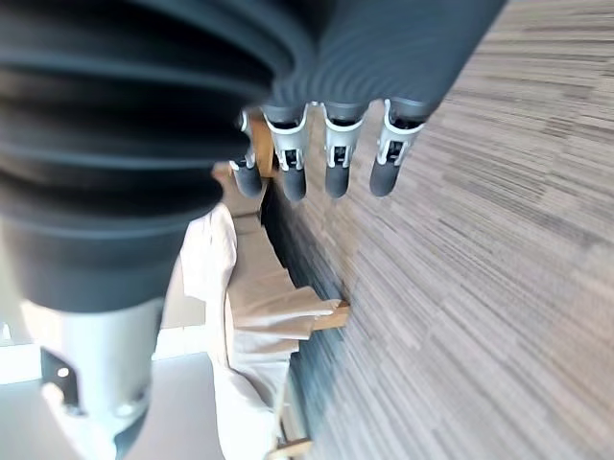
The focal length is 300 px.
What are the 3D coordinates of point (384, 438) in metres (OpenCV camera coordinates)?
(0.338, 0.713, 1.116)

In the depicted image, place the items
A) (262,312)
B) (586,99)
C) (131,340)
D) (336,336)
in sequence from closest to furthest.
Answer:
1. (131,340)
2. (586,99)
3. (262,312)
4. (336,336)

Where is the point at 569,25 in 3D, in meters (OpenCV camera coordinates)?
(0.543, -0.430, 0.578)

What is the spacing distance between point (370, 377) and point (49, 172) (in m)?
1.292

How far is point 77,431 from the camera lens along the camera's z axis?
158 mm

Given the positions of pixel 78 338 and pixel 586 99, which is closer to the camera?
pixel 78 338

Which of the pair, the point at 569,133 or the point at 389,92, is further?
the point at 569,133

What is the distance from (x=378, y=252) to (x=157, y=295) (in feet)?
3.497

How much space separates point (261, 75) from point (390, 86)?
0.043 meters

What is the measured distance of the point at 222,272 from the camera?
1316mm

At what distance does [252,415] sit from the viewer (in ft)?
4.318

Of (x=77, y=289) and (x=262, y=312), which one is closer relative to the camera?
(x=77, y=289)

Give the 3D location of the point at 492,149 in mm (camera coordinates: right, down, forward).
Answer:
(482, -230, 731)

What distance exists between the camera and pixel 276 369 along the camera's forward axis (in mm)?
1324

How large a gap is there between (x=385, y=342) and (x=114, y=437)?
41.65 inches

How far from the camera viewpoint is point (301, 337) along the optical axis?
123.9 cm

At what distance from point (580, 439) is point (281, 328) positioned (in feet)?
2.906

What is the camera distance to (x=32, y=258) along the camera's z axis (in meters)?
0.075

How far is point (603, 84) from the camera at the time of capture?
0.534m

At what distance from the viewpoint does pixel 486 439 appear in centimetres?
75.7

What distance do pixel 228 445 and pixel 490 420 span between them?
123.7 cm

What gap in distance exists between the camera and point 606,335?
0.540 m

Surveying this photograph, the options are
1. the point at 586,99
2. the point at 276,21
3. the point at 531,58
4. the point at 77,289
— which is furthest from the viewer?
the point at 531,58
